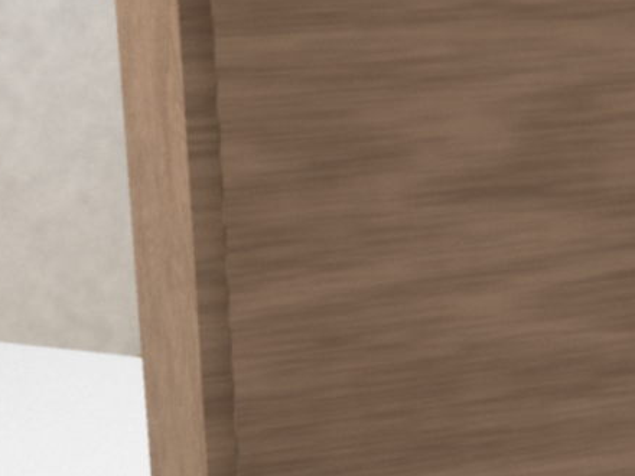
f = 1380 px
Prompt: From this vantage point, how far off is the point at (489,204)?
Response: around 34.4 centimeters

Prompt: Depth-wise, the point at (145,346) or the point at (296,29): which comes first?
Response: the point at (296,29)

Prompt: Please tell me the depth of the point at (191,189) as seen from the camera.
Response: around 33.0 centimeters

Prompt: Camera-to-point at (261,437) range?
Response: around 34.8 centimeters

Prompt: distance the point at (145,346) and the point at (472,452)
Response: around 19.1 centimeters

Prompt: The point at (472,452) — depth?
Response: around 36.3 centimeters

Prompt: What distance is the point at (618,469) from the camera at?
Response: around 37.5 centimeters

